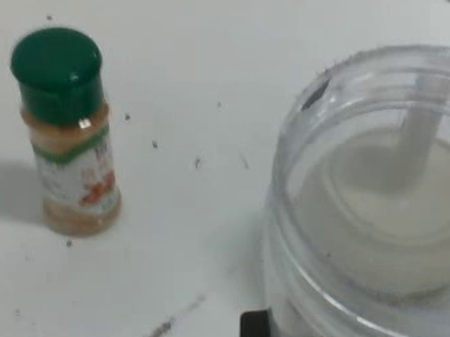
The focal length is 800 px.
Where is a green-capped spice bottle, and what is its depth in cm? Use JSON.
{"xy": [56, 63], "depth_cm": 32.4}
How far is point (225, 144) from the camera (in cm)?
44.1
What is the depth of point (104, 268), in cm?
38.7
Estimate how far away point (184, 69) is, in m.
0.473
